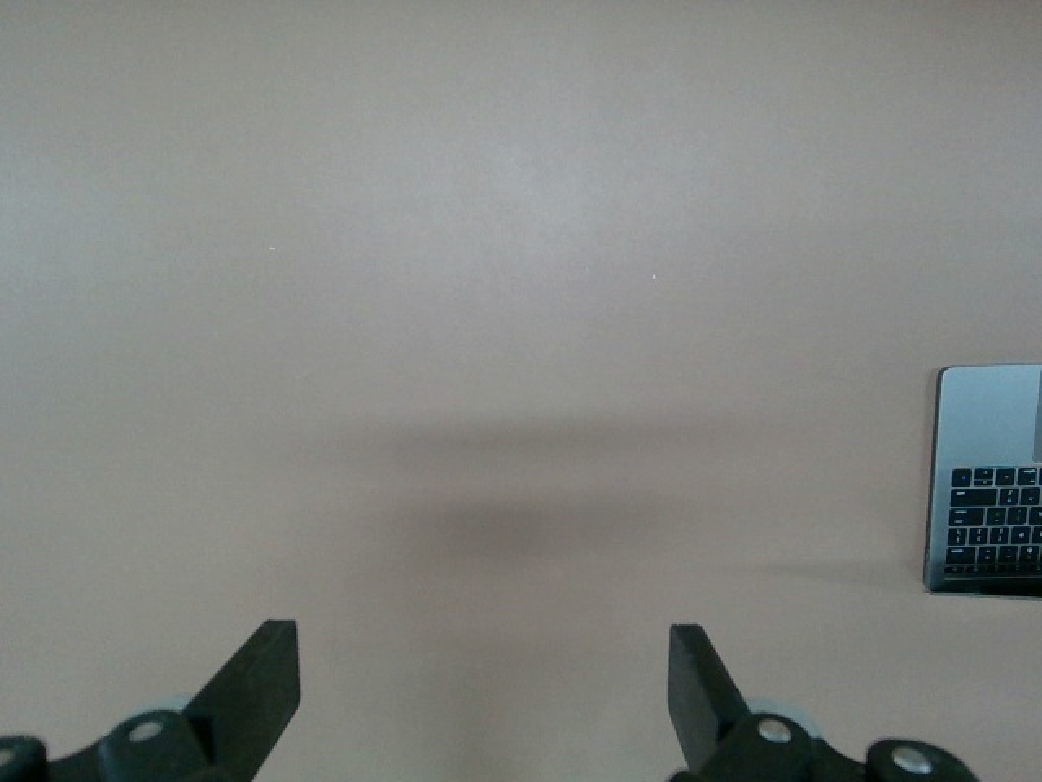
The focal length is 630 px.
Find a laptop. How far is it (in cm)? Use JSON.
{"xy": [985, 484], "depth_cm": 55.8}
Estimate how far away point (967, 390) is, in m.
0.546
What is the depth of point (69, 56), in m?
0.517
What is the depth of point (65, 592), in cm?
59.3
